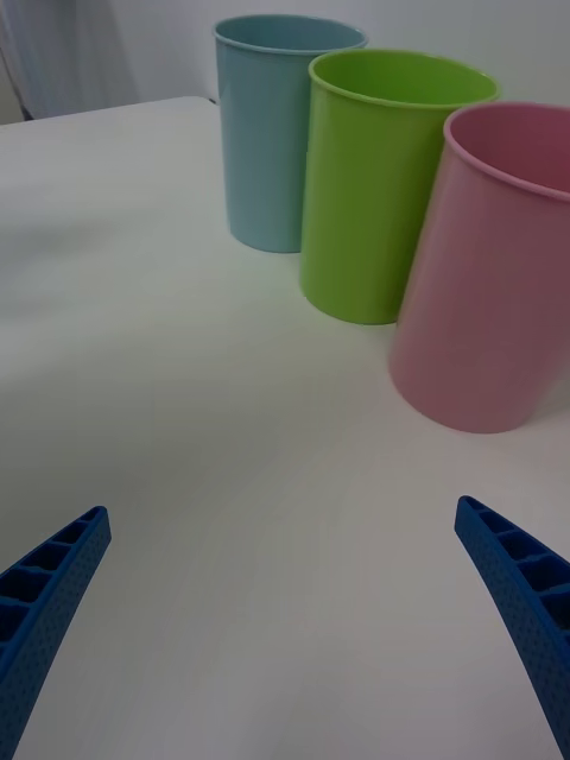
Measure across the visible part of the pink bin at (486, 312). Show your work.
Actual span: about 26.5 cm
Opposite edges: (463, 429), (537, 105)
Span in pixels = sqrt((537 - 463)^2 + (429 - 105)^2) = 332 px
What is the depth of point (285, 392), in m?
0.444
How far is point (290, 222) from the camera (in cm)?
56.8
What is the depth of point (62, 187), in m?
0.696
